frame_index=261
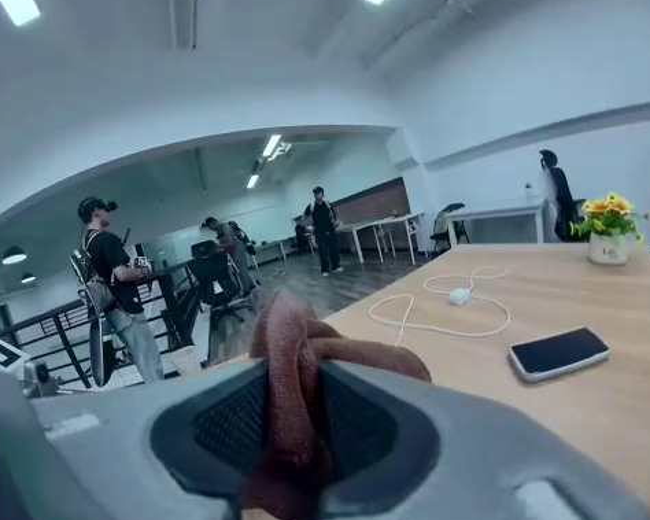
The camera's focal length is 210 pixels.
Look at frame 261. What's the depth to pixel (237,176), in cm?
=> 490
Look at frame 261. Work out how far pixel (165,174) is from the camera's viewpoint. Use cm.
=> 409
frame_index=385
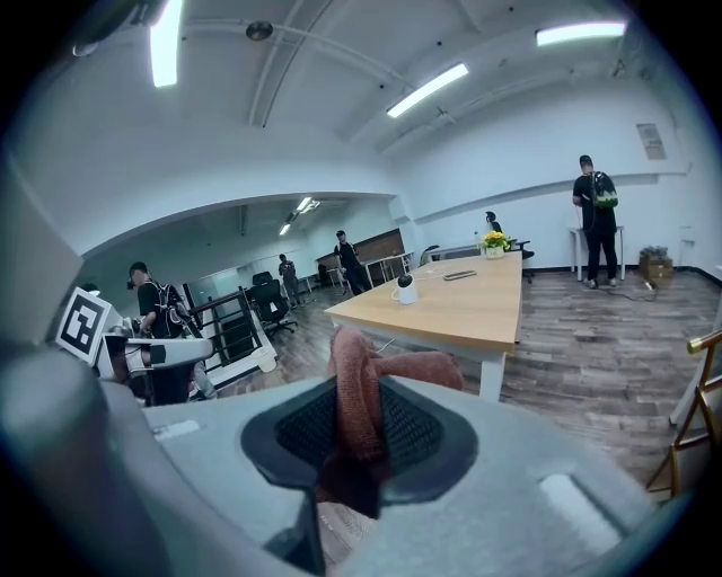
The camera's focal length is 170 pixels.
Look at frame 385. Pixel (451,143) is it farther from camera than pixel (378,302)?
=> yes
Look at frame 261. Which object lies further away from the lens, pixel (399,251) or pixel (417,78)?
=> pixel (399,251)
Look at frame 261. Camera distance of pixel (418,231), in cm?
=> 329
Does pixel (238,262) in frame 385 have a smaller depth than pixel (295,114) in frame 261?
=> no
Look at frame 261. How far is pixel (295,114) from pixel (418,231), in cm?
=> 253
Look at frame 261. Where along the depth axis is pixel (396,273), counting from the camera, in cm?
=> 295
